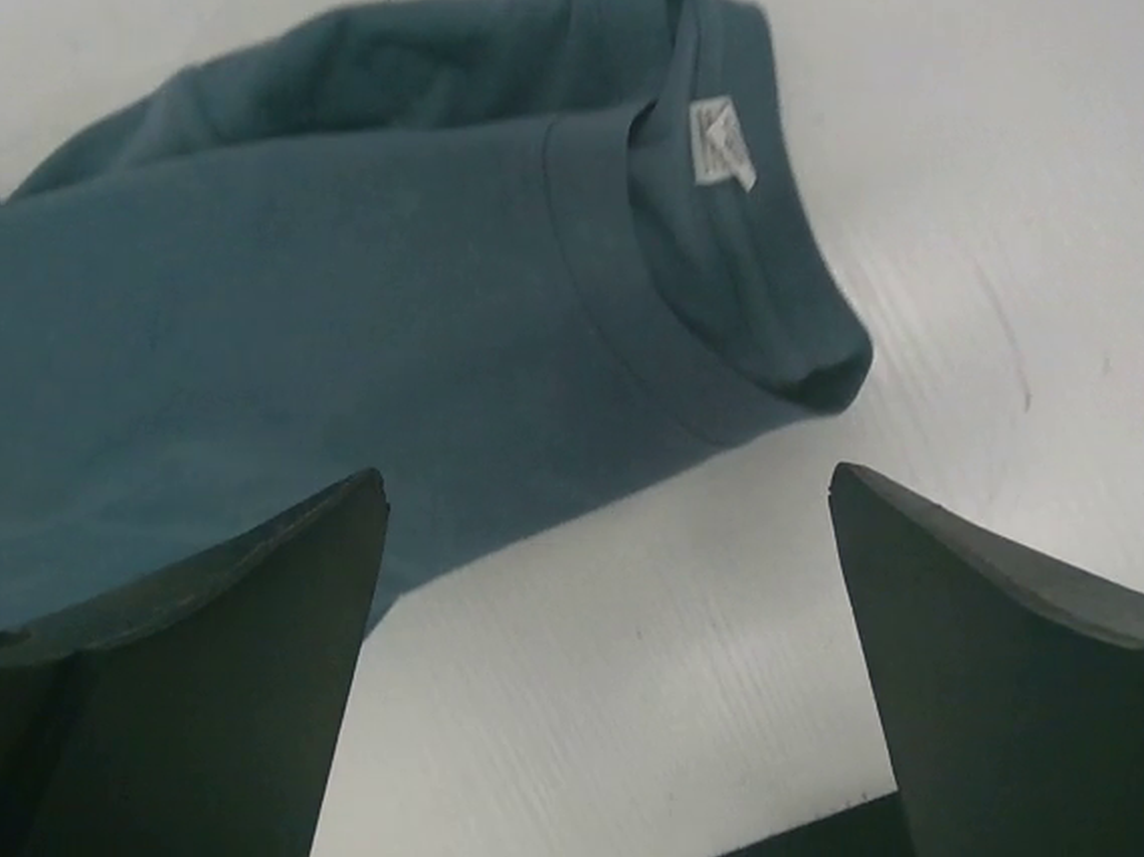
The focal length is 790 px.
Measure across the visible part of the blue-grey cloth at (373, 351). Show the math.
Physical size ≈ 19.6 cm
Edges: (273, 41), (444, 569)
Apparent size = √((444 - 273)² + (569 - 41)²) = 555 px
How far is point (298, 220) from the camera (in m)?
0.26
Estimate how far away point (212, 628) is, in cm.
8.6
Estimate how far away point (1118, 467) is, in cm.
26.3
